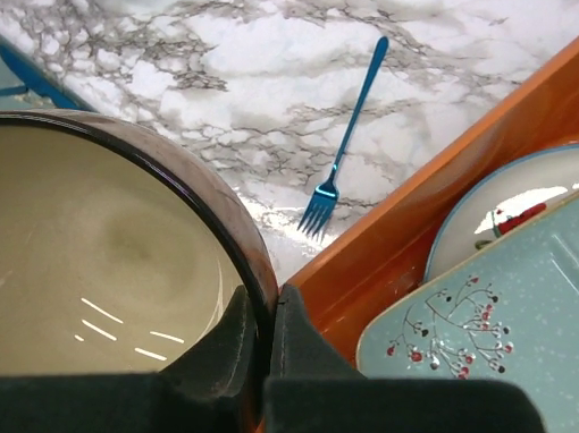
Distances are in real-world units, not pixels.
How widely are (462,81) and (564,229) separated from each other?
210 millimetres

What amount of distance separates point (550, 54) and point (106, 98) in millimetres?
466

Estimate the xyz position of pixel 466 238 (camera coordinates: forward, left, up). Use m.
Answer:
(0.306, -0.121, -0.015)

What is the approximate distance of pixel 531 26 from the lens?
418mm

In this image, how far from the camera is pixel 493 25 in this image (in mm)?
427

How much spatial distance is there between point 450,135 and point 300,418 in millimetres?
419

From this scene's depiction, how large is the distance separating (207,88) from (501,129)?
329mm

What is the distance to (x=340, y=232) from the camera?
0.419 meters

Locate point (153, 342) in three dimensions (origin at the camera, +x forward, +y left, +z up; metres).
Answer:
(0.181, 0.056, -0.052)

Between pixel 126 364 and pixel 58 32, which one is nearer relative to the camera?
pixel 126 364

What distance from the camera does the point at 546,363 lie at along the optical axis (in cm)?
25.0

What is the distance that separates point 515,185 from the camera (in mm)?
300

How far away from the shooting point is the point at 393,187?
41.6 cm

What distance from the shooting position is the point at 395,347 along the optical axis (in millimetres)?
259

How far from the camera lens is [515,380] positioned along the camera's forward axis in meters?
0.250

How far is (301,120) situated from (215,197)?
348 millimetres

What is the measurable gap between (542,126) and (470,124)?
11.3cm

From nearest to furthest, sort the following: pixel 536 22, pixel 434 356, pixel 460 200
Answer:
1. pixel 434 356
2. pixel 460 200
3. pixel 536 22

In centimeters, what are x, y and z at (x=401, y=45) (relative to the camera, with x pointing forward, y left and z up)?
(44.6, -11.0, 16.8)

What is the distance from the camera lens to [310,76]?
0.463 metres

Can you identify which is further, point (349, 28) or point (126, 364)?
point (349, 28)

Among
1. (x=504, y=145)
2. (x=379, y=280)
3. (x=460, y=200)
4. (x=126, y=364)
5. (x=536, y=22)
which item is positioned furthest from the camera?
(x=536, y=22)

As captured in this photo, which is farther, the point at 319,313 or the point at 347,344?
the point at 347,344
